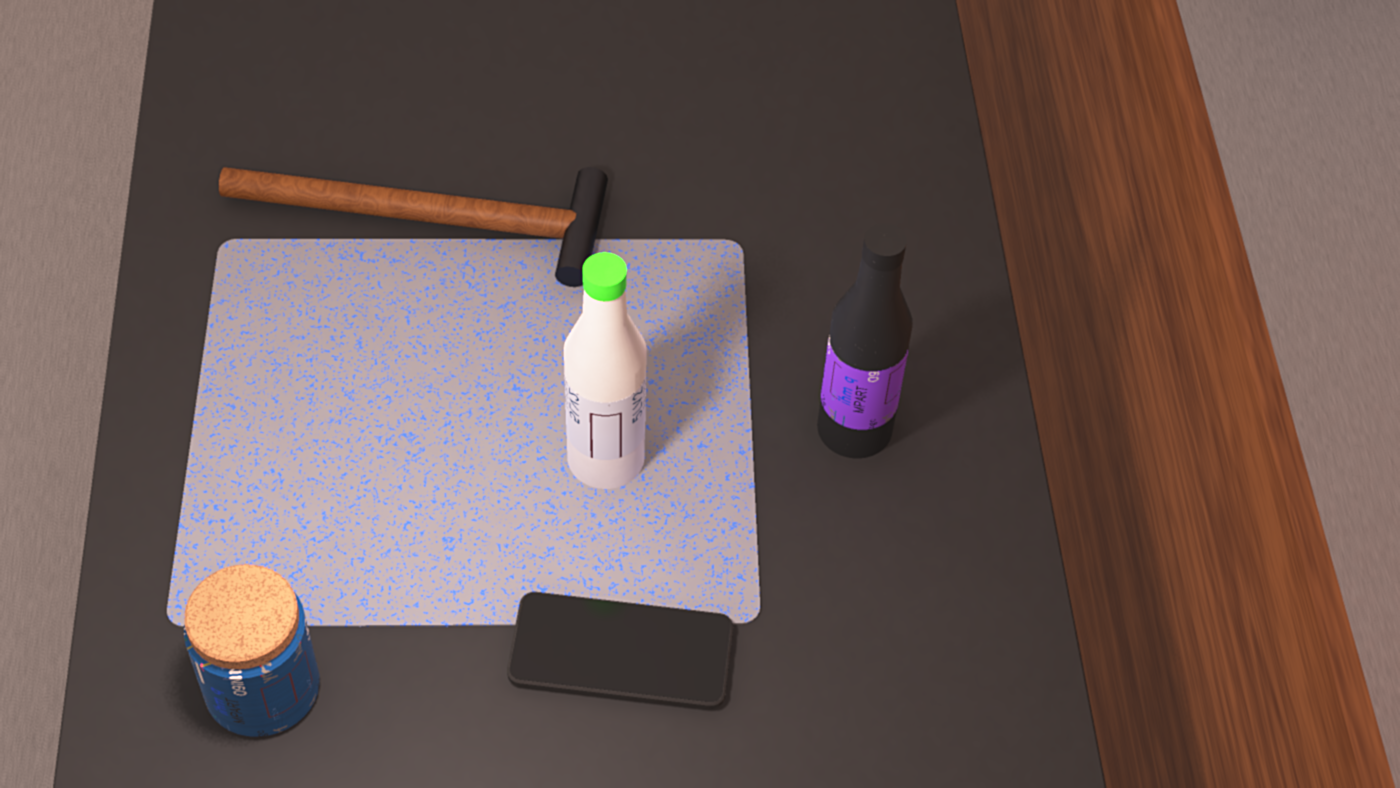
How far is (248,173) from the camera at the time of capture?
5.751 feet

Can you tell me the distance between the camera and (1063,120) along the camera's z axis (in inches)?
78.80

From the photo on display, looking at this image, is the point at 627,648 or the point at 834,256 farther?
the point at 834,256

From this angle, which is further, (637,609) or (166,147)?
(166,147)

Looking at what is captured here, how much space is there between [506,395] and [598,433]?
0.137 m

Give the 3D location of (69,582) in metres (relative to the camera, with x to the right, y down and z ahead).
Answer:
(-0.722, 0.216, 2.391)

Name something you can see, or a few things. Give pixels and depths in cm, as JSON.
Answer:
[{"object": "jar", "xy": [251, 650], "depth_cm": 139.5}, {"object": "hammer", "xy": [442, 209], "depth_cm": 174.1}]

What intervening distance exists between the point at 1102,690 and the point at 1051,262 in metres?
0.430

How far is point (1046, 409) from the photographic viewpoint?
2111 millimetres

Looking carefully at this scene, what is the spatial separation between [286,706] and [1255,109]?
6.180ft

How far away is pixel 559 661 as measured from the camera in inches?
59.55

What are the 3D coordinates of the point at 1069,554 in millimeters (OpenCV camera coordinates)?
(360, 156, 2033)

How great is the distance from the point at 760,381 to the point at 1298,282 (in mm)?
1271

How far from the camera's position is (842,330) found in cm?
152.8

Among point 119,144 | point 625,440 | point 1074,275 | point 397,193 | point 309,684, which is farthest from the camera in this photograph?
point 119,144

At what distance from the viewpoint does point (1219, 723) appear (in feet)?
5.165

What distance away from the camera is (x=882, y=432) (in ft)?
5.310

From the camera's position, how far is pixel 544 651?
1.517m
